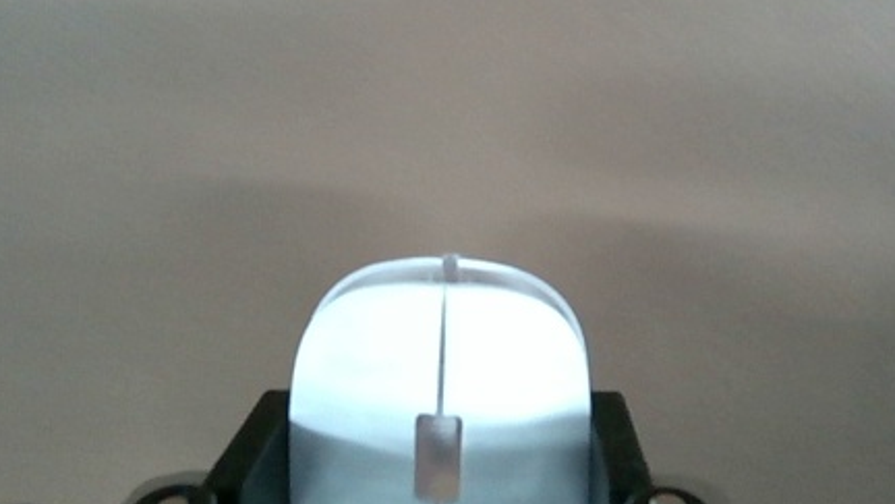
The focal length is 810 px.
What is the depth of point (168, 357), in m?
0.243
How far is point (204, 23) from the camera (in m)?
0.226
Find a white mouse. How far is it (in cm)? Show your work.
Position in the image: (440, 380)
Opposite edges: (291, 450), (589, 450)
Apparent size = 589 - 291 = 298 px
Actual size ≈ 5.1 cm
Depth = focal length × actual size / apparent size = 810 × 5.1 / 298 = 13.9 cm
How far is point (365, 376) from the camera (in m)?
0.133
